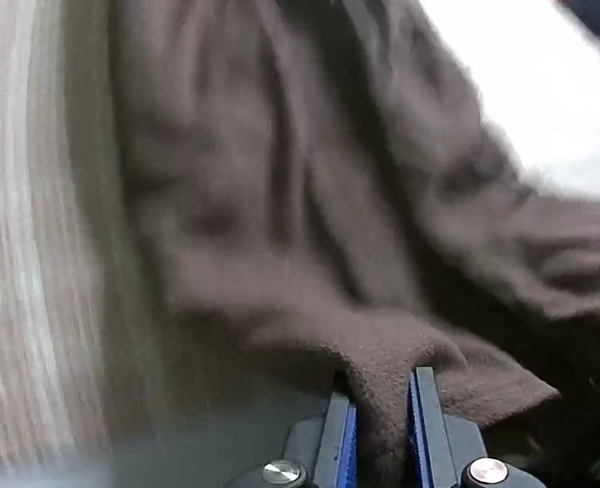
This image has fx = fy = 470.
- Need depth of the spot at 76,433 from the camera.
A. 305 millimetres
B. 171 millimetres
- B
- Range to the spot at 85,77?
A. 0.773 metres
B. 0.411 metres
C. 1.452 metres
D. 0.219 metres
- D
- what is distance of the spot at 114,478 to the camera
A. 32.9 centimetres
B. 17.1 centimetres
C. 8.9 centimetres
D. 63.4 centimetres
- B
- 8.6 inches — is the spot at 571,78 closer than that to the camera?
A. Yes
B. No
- B
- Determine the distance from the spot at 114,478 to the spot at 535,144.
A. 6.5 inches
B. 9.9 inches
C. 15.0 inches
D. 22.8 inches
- C
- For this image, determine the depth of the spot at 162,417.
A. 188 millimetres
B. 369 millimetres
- A
